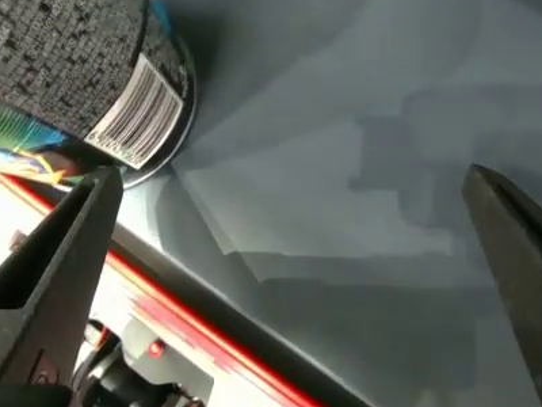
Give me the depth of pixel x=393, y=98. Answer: ~5.8 inches
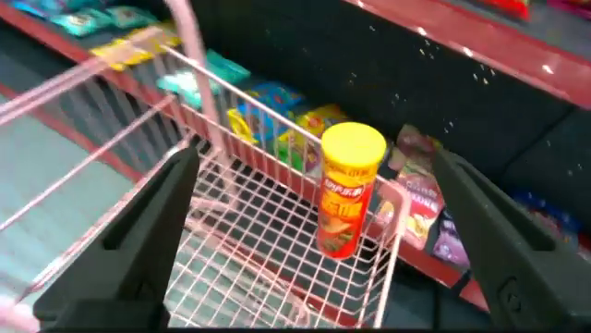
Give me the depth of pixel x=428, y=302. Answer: ~38.3 inches
